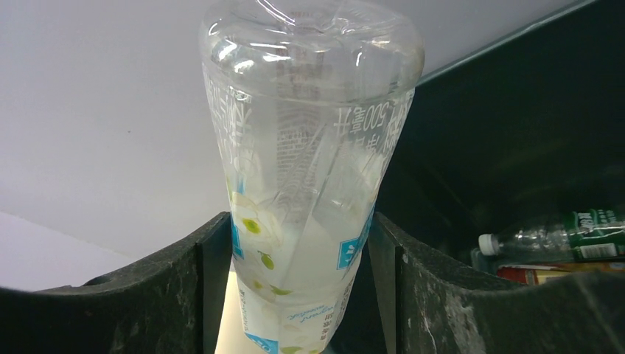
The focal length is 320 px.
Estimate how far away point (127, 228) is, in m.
0.744
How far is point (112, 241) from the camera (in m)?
0.820
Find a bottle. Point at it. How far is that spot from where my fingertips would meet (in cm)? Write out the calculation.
Where the fingertips would meet: at (300, 218), depth ≈ 14.9 cm
Bottle: at (578, 236), depth ≈ 40.8 cm
Forward = object depth − fingertip depth = 40.8 − 14.9 = 25.9 cm
Right of the fingertips ≈ 34.8 cm
Down from the fingertips ≈ 5.6 cm
Distance = √(forward² + right² + down²) = √(25.9² + 34.8² + 5.6²) = 43.7 cm
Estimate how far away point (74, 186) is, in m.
0.603
